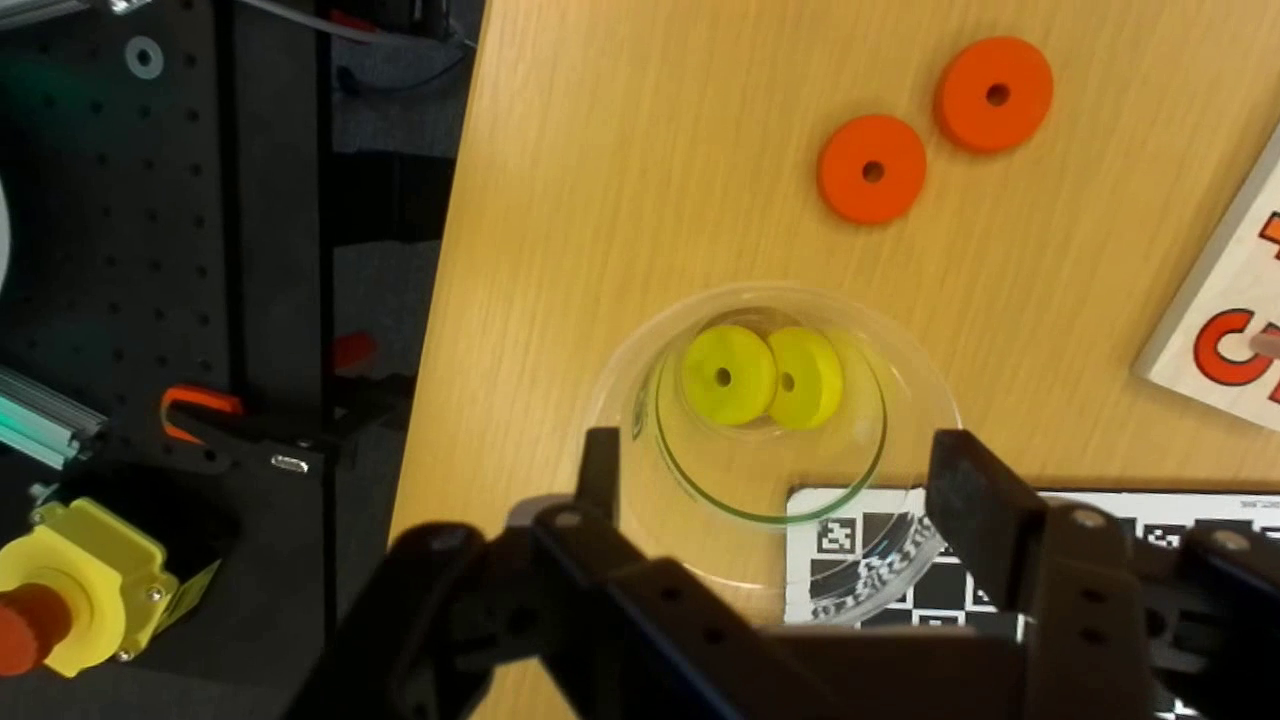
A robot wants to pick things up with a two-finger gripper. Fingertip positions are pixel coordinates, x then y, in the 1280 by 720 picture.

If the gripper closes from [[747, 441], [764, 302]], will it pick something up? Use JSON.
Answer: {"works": true}

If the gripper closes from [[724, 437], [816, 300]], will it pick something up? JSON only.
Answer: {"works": false, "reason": "slips"}

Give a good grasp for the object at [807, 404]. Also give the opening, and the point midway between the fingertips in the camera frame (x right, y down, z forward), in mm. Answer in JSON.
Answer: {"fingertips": [[758, 288], [778, 449]], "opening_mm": 64, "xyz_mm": [48, 2, 280]}

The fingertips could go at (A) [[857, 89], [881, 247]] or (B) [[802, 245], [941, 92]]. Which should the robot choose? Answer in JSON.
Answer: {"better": "A", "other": "blocked"}

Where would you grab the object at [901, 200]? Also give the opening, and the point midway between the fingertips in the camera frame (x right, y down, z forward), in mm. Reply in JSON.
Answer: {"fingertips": [[864, 84], [868, 253]], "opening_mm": 59, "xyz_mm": [80, -69, 262]}

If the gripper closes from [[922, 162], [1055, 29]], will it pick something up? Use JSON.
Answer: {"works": false, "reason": "blocked"}

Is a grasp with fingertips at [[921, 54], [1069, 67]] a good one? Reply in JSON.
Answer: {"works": true}

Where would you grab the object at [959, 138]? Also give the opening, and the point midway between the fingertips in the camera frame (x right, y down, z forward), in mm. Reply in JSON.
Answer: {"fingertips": [[967, 8], [1006, 180]], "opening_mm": 59, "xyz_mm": [118, -92, 252]}

